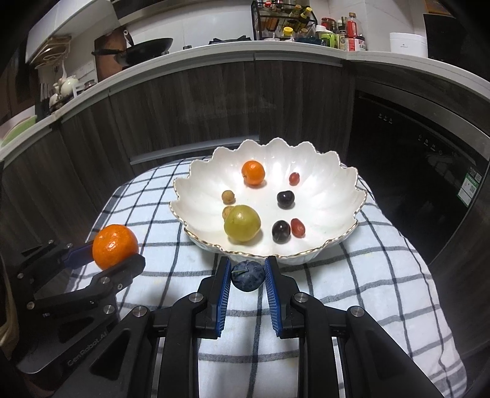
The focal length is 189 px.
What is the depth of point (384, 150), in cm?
50.2
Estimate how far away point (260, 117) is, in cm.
67.2
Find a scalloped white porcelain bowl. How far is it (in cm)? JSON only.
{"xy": [334, 183], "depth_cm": 29.5}
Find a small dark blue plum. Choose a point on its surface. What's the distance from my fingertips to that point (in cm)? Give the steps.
Where the fingertips would meet: at (248, 263), depth ≈ 12.9 cm
Small dark blue plum: at (248, 274), depth ≈ 10.8 cm
Forward = object depth - fingertip depth = 10.8 - 12.9 = -2.1 cm
Right of the fingertips ≈ -0.1 cm
Down from the fingertips ≈ 0.1 cm
Total distance = √(forward² + right² + down²) = √((-2.1)² + (-0.1)² + 0.1²) = 2.1 cm
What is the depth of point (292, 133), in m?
0.724
